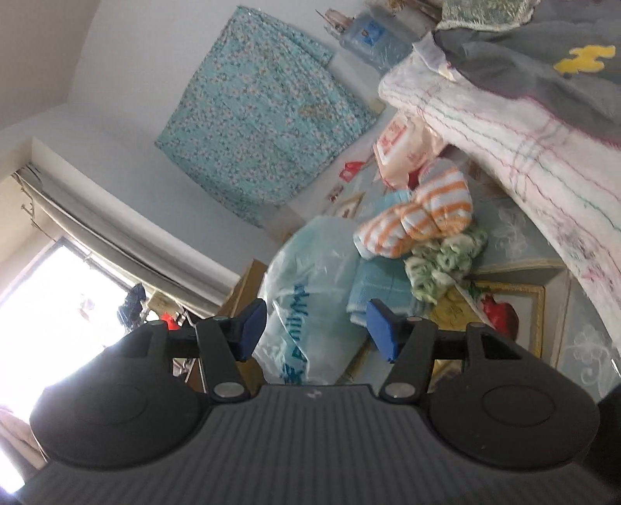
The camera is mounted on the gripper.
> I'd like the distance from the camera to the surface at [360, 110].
Roughly 5.8 ft.
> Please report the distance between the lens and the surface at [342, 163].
Roughly 6.5 ft.
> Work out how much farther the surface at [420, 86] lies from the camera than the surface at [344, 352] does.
Roughly 0.4 ft.
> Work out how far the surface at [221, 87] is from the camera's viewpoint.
Roughly 5.7 ft.
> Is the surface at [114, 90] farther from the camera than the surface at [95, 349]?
No.
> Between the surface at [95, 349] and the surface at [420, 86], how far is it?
Roughly 10.3 ft.
